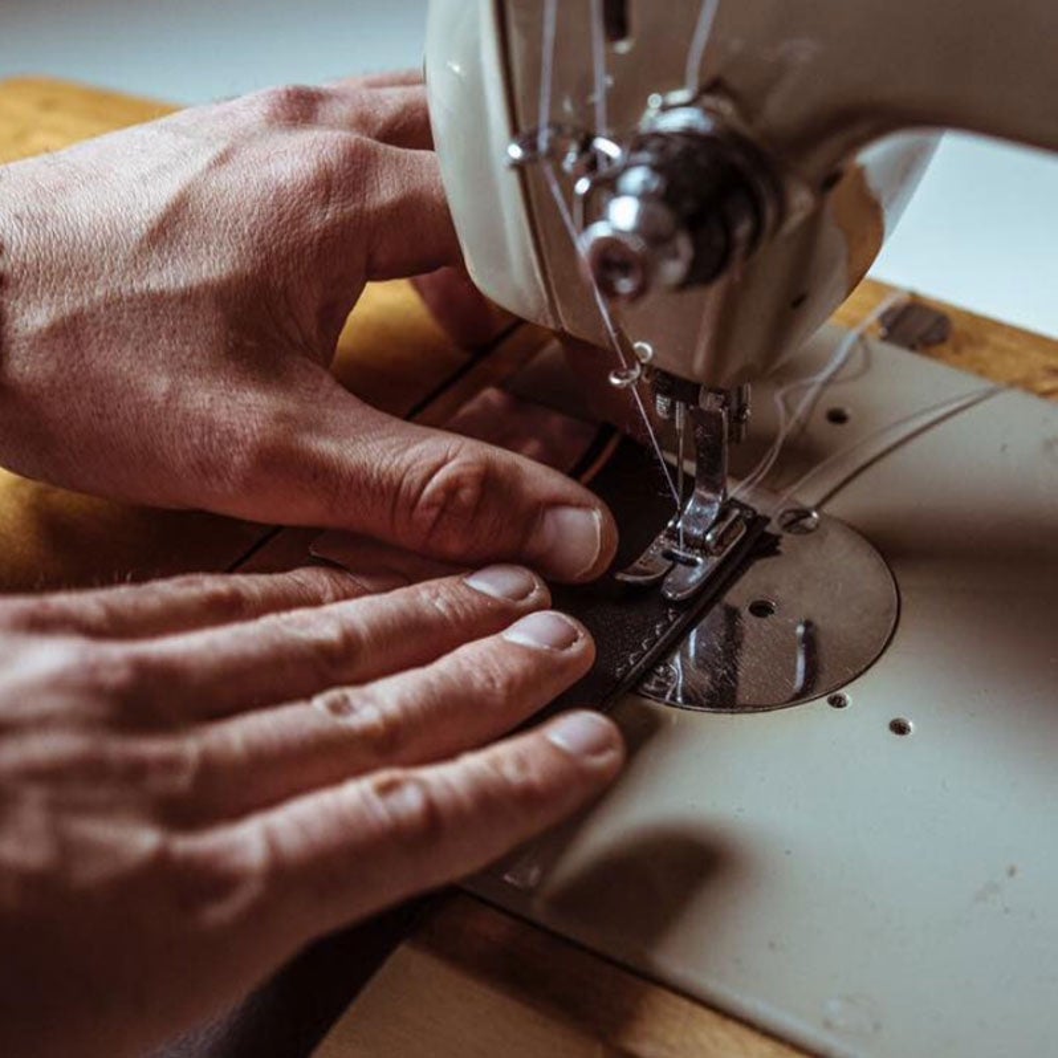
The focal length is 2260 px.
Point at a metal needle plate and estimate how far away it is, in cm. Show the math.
Location: (786, 627)
Opposite edges: (662, 702), (884, 564)
Apparent size = sqrt((884 - 662)^2 + (702 - 564)^2) = 261 px
Actual size: about 4.8 cm
Depth = focal length * actual size / apparent size = 2260 * 4.8 / 261 = 41.6 cm
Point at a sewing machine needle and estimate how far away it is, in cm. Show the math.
Location: (680, 458)
Opposite edges: (680, 402), (680, 546)
Apparent size = 546 - 402 = 144 px
Actual size: about 2.6 cm
Depth = focal length * actual size / apparent size = 2260 * 2.6 / 144 = 40.8 cm
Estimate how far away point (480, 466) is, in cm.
40.5
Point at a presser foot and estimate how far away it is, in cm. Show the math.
Location: (690, 553)
Opposite edges: (622, 582), (756, 512)
Apparent size = sqrt((756 - 622)^2 + (582 - 512)^2) = 151 px
Actual size: about 2.8 cm
Depth = focal length * actual size / apparent size = 2260 * 2.8 / 151 = 41.9 cm
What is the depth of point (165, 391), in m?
0.410
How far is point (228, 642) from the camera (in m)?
0.368
